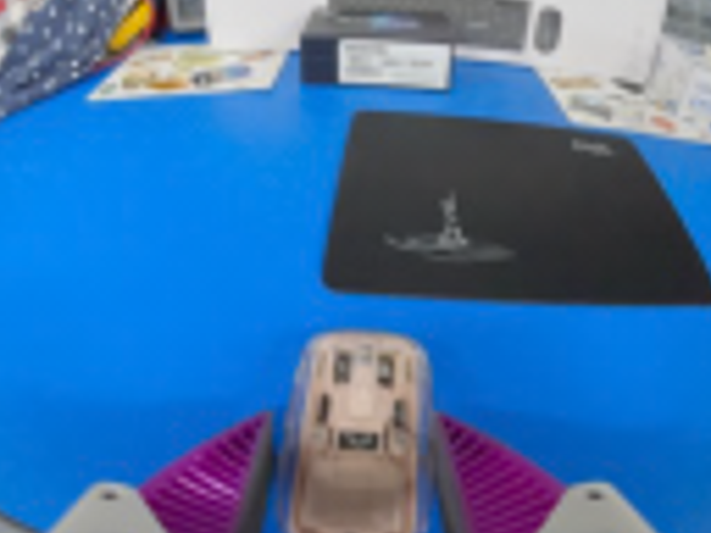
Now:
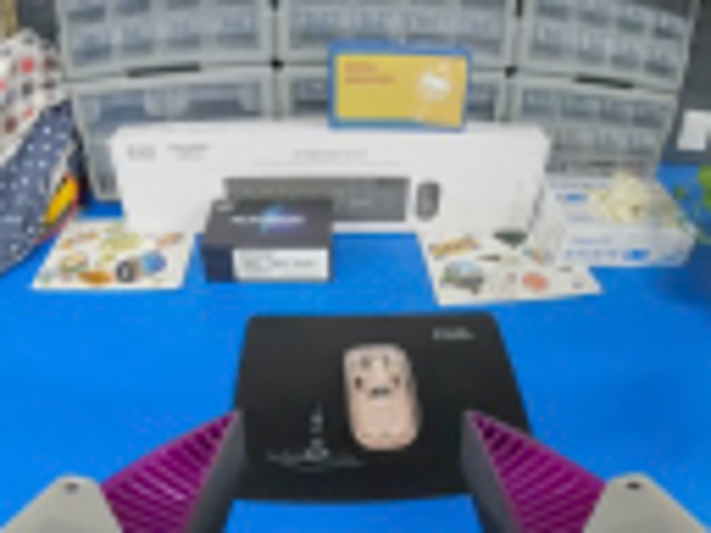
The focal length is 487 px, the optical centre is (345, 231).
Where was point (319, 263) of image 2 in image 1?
[438, 64]
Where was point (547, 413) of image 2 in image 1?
[704, 237]
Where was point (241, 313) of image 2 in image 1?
[346, 109]
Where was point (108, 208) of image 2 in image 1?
[185, 37]
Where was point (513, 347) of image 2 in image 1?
[657, 170]
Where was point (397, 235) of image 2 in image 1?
[513, 67]
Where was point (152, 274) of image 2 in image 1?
[236, 80]
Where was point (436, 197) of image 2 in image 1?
[557, 27]
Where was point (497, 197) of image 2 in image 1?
[617, 38]
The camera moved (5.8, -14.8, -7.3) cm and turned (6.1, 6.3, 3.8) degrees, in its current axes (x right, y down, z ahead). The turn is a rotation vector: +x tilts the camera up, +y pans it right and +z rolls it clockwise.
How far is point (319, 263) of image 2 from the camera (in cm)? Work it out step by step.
Match in image 1: (438, 64)
Lens distortion: too large to triangulate
Depth ≈ 53.1 cm
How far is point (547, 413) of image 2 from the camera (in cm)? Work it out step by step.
Match in image 1: (704, 237)
Lens distortion: too large to triangulate
Depth ≈ 40.0 cm
